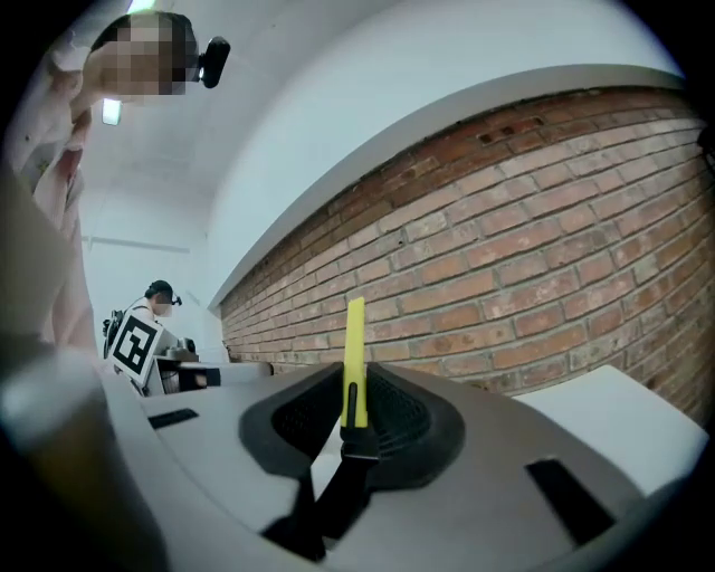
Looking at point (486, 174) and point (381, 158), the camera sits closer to point (486, 174).
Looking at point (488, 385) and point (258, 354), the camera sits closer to point (488, 385).
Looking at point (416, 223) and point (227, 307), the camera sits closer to point (416, 223).
